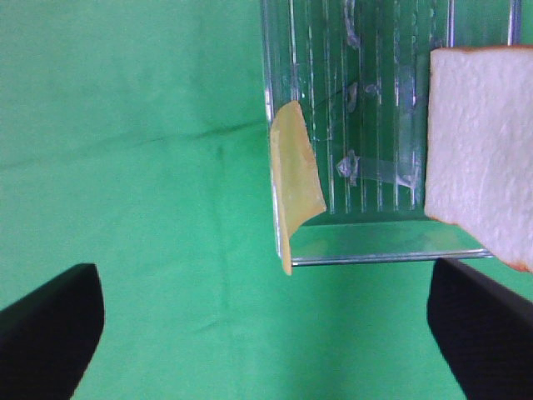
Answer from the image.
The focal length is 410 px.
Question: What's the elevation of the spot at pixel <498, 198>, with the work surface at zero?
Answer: approx. 8.1 cm

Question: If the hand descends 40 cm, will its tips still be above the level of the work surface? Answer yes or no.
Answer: no

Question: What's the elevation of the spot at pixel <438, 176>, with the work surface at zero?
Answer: approx. 2.6 cm

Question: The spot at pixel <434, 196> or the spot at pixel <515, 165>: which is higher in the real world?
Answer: the spot at pixel <515, 165>

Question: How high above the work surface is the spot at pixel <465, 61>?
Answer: approx. 4.4 cm

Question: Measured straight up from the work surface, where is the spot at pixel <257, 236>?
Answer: approx. 0.0 cm

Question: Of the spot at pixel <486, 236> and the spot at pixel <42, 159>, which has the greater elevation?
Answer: the spot at pixel <486, 236>

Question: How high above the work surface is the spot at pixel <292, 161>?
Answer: approx. 2.2 cm

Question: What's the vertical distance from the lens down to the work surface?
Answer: approx. 28.3 cm

